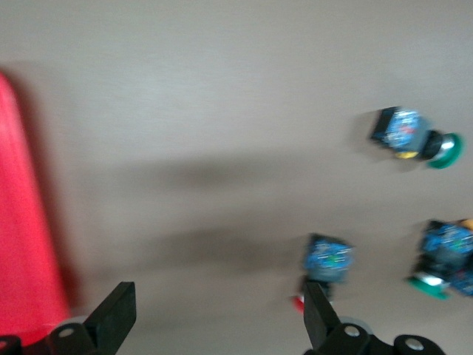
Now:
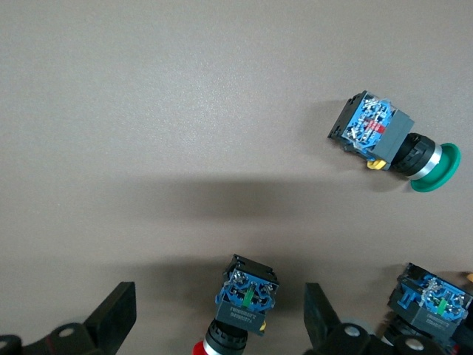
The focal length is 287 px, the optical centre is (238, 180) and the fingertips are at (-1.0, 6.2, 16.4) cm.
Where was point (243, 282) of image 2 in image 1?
[325, 251]
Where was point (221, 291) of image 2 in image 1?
[309, 258]
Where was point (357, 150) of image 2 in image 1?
[391, 146]
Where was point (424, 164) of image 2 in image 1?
[438, 149]
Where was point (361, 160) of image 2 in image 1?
[391, 152]
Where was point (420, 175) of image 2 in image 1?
[436, 158]
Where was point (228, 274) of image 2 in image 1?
[313, 247]
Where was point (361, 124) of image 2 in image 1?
[397, 129]
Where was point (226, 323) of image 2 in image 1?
[316, 280]
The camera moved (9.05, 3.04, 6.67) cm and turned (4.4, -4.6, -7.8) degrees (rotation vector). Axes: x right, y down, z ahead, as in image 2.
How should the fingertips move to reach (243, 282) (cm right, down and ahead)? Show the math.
Same point in image 1: (325, 251)
Lens distortion: small
With the camera's turn undone = (325, 251) rotated by (-4.4, 4.6, 7.8) degrees = (341, 291)
Parallax in x = 341 - 243 = 98 px
Pixels from centre = 341 - 238 = 103 px
Depth = (focal length × move right - pixels from centre × move ahead) / parallax = (287 × 9.05 - 103 × 6.67) / 98 = (2597.35 - 687.01) / 98 = 1910.34 / 98 = 19.5 cm
Right of the camera = (x - centre x) × depth / focal length = (243 - 238) × 19.5 / 287 = 0.3 cm
Down from the camera = (y - centre y) × depth / focal length = (282 - 180) × 19.5 / 287 = 6.9 cm
From the fingertips = (right, down, depth) - fingertips = (0.3, 6.9, 19.5) - (-1.0, 6.2, 16.4) = (1.3, 0.7, 3.1) cm
Would closing now pinch that exact spot? no
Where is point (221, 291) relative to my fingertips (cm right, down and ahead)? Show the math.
Same point in image 1: (309, 258)
Lens distortion: small
With the camera's turn undone = (309, 258) rotated by (-4.4, 4.6, 7.8) degrees = (323, 295)
Parallax in x = 323 - 221 = 102 px
Pixels from centre = 323 - 238 = 85 px
Depth = (focal length × move right - pixels from centre × move ahead) / parallax = (287 × 9.05 - 85 × 6.67) / 102 = (2597.35 - 566.95) / 102 = 2030.4 / 102 = 19.9 cm
Right of the camera = (x - centre x) × depth / focal length = (221 - 238) × 19.9 / 287 = -1.2 cm
Down from the camera = (y - centre y) × depth / focal length = (291 - 180) × 19.9 / 287 = 7.7 cm
From the fingertips = (right, down, depth) - fingertips = (-1.2, 7.7, 19.9) - (-1.0, 6.2, 16.4) = (-0.2, 1.5, 3.5) cm
Would closing now pinch that exact spot? no
